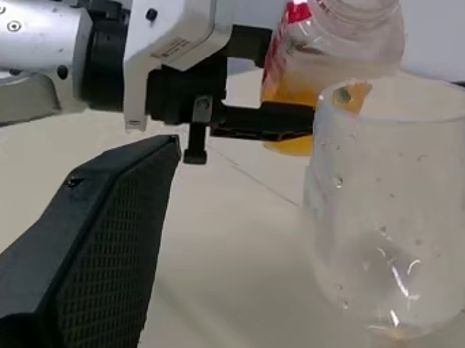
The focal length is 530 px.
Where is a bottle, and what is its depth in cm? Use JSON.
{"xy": [337, 33], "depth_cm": 23.2}
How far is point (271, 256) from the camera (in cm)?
37.6
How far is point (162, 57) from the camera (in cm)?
22.3
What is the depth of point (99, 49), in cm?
24.9
